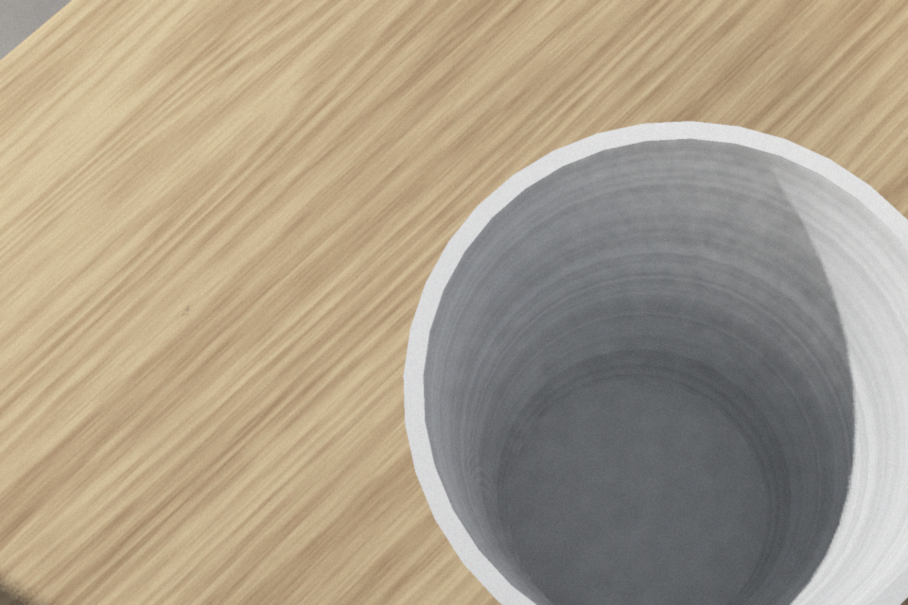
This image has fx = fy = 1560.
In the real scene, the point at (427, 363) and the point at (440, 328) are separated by 0.8 centimetres, point to point.
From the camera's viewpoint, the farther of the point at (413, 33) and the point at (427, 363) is the point at (413, 33).
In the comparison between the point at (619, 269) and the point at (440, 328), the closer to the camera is the point at (440, 328).
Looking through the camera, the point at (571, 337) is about 31.1 centimetres away.
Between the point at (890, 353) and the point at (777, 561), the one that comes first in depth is the point at (890, 353).
